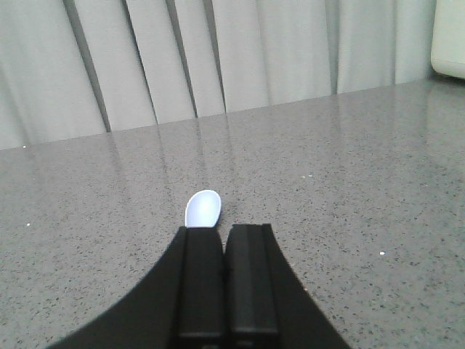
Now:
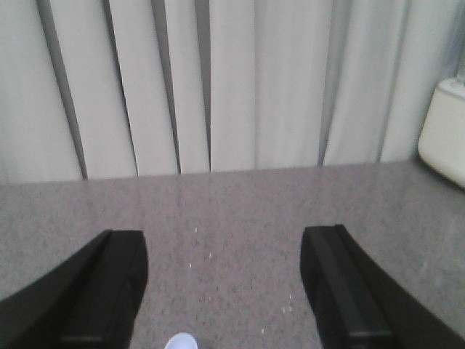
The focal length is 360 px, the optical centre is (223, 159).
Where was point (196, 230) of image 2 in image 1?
[215, 147]
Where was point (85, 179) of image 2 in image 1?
[109, 131]
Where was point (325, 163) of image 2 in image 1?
[339, 92]
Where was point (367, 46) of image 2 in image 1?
out of view
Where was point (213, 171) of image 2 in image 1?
[228, 111]
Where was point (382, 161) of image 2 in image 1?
[397, 81]
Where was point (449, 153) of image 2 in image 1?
[461, 52]
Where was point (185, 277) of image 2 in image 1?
[207, 173]
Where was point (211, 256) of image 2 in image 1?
[230, 159]
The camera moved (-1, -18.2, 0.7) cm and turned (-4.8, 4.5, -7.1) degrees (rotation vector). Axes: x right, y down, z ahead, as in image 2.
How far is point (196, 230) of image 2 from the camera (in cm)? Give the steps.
In image 1: (215, 147)
Lens distortion: small
With the camera's turn undone = (215, 147) rotated by (4.8, -4.5, 7.1) degrees = (190, 114)
Parallax in y = 114 − 230 = -116 px
Pixels from centre = 114 − 159 = -45 px
Depth = (focal length × move down − pixels from centre × move ahead) ÷ parallax = (360 × (-18.2) − (-45) × 0.7) ÷ (-116) = (-6552 − (-31.5)) ÷ (-116) = -6520.5 ÷ (-116) = 56.2 cm
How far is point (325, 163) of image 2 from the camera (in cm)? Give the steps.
In image 1: (339, 92)
Lens distortion: small
With the camera's turn undone = (339, 92) rotated by (4.8, -4.5, 7.1) degrees = (319, 75)
Parallax in y = 75 − 163 = -88 px
Pixels from centre = 75 − 159 = -84 px
Depth = (focal length × move down − pixels from centre × move ahead) ÷ parallax = (360 × (-18.2) − (-84) × 0.7) ÷ (-88) = (-6552 − (-58.8)) ÷ (-88) = -6493.2 ÷ (-88) = 73.8 cm
